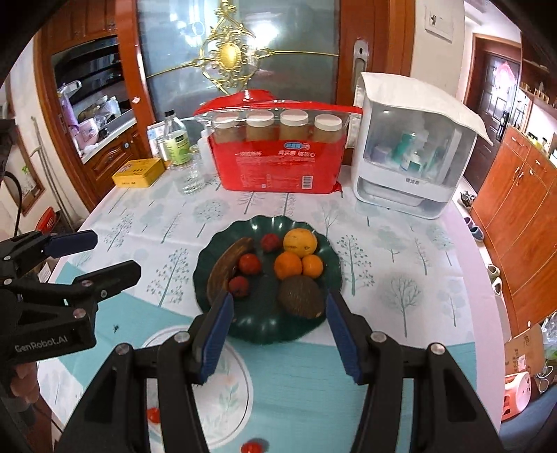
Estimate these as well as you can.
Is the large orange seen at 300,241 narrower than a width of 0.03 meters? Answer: no
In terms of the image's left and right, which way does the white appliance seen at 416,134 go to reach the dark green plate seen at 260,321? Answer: left
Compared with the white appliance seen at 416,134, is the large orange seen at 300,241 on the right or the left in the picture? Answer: left
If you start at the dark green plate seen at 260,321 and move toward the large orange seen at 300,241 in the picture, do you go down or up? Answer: up
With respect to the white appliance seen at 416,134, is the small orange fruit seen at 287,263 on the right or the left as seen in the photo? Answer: left
